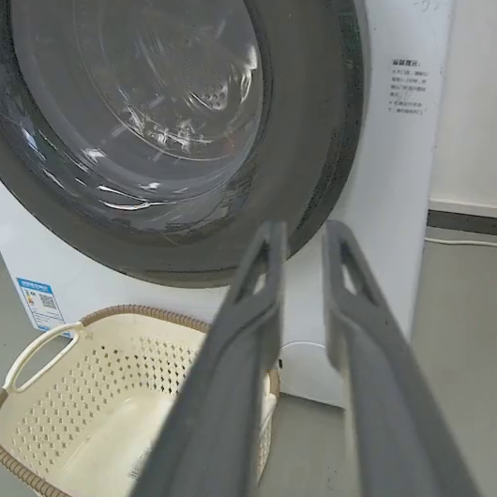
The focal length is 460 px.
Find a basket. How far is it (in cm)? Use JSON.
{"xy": [72, 424], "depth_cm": 60.8}
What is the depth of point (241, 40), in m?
0.440
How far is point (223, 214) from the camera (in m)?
0.483
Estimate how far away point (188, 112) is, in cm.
51.0
